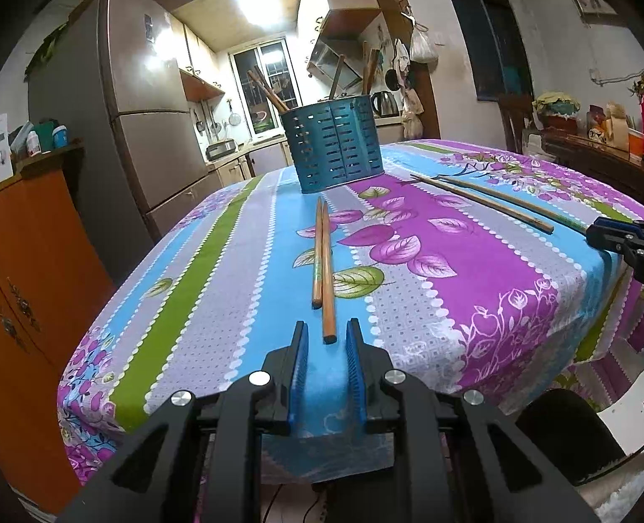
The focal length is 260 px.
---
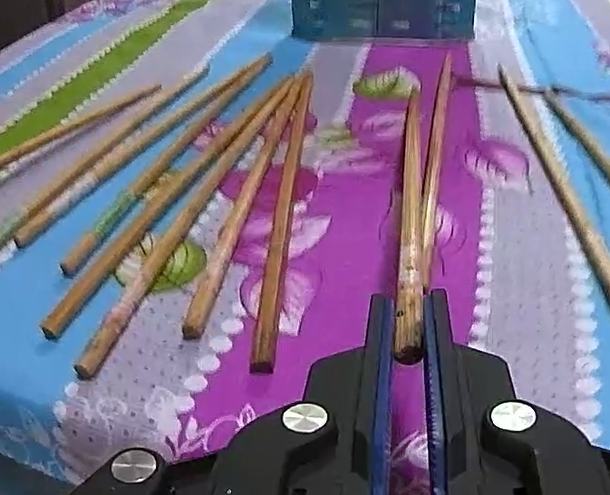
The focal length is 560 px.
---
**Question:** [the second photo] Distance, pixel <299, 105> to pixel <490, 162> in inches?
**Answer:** It's about 4.6 inches.

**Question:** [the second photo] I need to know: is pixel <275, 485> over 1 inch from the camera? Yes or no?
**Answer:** yes

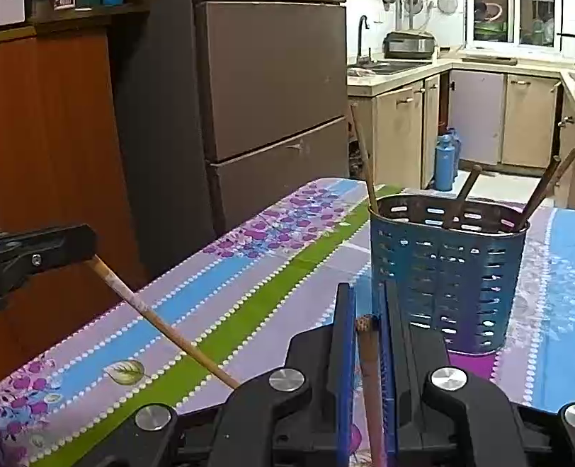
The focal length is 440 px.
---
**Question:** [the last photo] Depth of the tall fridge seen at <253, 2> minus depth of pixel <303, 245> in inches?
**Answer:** by 8.9 inches

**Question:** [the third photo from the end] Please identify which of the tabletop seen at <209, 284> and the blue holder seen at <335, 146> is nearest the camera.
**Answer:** Closer: the tabletop

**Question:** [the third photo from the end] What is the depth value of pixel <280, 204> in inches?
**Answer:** That's 15.6 inches.

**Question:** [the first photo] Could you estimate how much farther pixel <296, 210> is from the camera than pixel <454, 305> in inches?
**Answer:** About 8.7 inches.

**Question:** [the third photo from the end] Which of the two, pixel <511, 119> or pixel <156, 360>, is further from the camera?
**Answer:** Pixel <511, 119> is farther.

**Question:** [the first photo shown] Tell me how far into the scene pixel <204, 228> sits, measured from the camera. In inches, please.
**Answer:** 16.1 inches.

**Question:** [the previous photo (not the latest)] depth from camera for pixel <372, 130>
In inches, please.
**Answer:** Estimated at 11.6 inches.

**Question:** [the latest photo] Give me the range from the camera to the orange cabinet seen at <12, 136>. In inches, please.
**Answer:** 30.1 inches, roughly.

